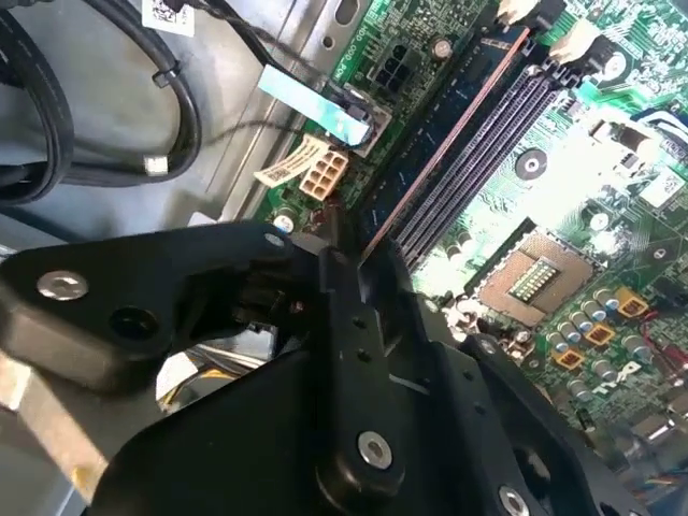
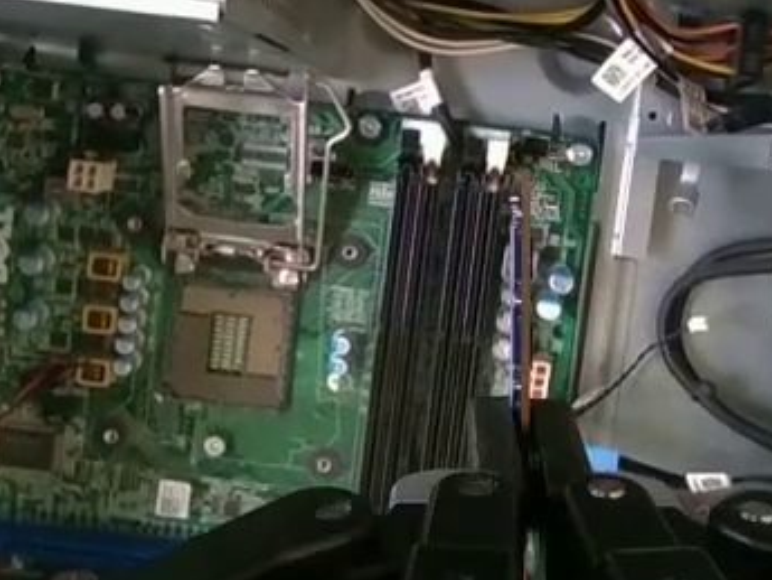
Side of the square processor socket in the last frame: left.
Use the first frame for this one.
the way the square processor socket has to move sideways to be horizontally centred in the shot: left.
